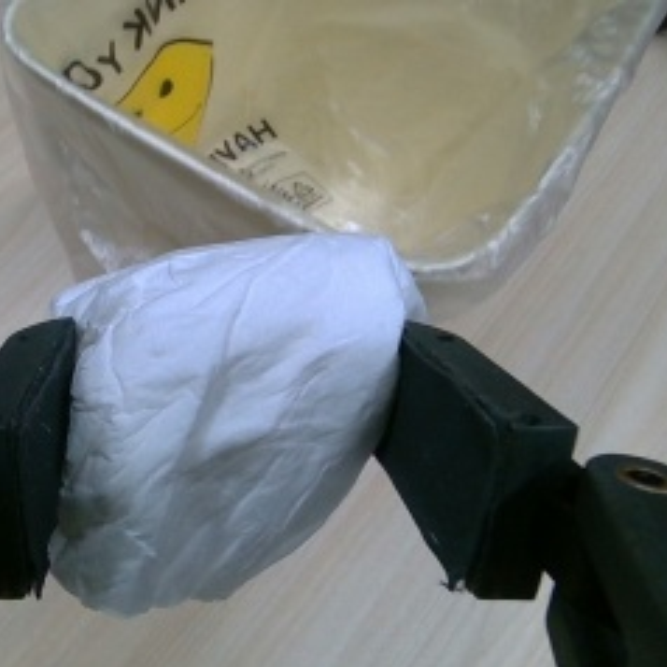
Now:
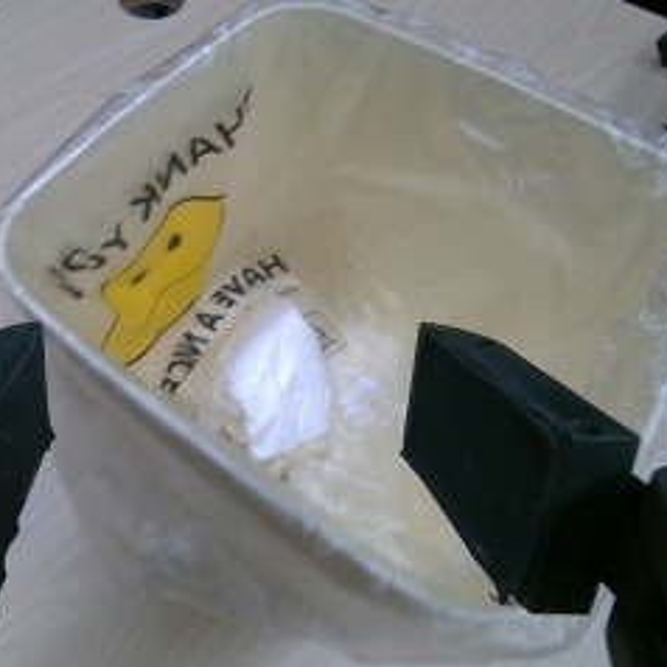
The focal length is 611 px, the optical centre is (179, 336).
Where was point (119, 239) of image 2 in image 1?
[113, 58]
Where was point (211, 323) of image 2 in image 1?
hidden
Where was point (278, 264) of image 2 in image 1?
[267, 130]
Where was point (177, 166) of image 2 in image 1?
[166, 1]
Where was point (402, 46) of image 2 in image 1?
out of view
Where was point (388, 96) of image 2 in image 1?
out of view
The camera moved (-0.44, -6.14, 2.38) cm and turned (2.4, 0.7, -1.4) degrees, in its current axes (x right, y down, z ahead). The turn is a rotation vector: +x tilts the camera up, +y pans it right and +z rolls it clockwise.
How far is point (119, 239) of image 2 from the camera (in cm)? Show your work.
Match in image 1: (113, 58)
Lens distortion: small
With the camera's turn undone = (113, 58) rotated by (-2.4, -0.7, 1.4) degrees = (113, 86)
Parallax in y = 86 - 239 = -153 px
Pixels from centre = 86 - 336 = -250 px
Depth = (focal length × move down - pixels from centre × move ahead) / parallax = (611 × (-6.14) - (-250) × 2.38) / (-153) = (-3751.54 - (-595)) / (-153) = -3156.54 / (-153) = 20.6 cm
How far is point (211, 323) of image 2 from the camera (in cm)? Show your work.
Match in image 1: hidden, so can't triangulate
Estimated depth ≈ 30.9 cm
